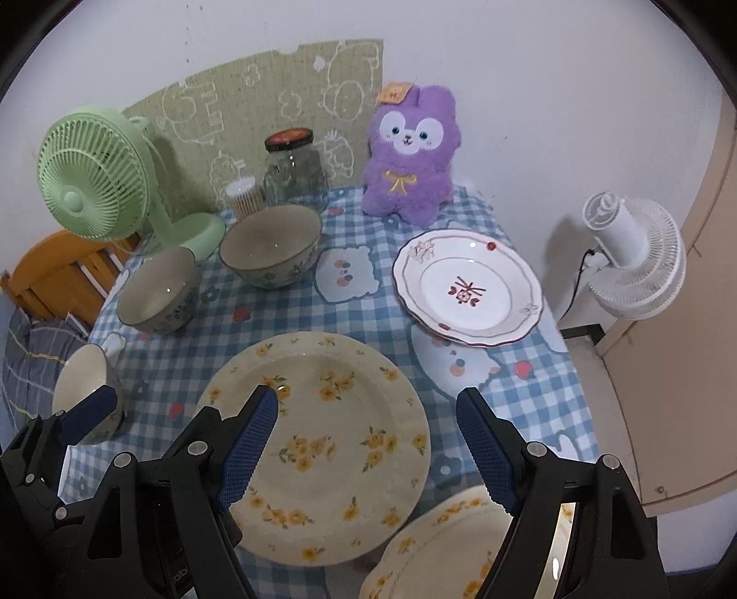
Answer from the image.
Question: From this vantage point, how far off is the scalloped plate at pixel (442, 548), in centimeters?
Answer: 16.2

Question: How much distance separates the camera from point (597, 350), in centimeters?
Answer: 102.0

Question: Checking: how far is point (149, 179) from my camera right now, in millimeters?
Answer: 234

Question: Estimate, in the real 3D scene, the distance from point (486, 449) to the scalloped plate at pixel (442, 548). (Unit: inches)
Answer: 6.4

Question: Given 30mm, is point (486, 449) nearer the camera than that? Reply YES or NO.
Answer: NO

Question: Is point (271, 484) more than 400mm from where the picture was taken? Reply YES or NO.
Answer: NO

